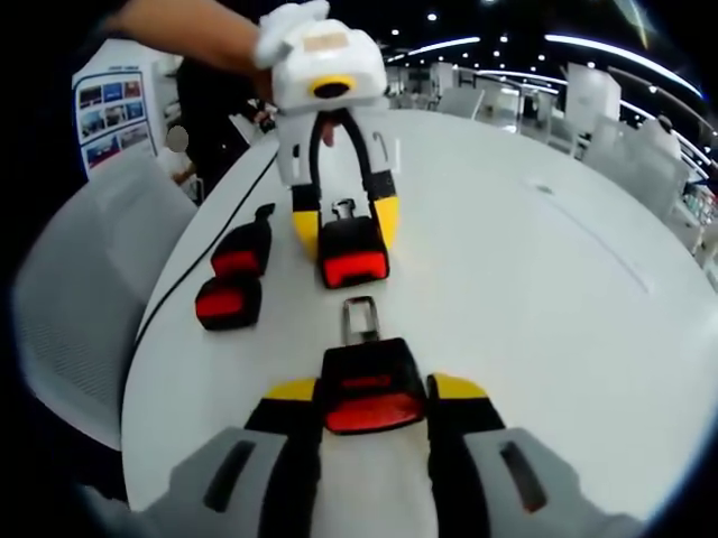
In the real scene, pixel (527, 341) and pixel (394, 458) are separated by 4.5 in, point to point.
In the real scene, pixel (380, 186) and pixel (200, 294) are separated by 6.5 in, point to point.
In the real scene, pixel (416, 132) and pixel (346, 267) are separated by 26.4 in, point to point.
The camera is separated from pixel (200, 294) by 5.8 in.
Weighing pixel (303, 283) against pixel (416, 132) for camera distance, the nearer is pixel (303, 283).
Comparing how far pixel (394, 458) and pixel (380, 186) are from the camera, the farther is pixel (380, 186).
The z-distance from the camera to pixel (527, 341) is 5.2 in.
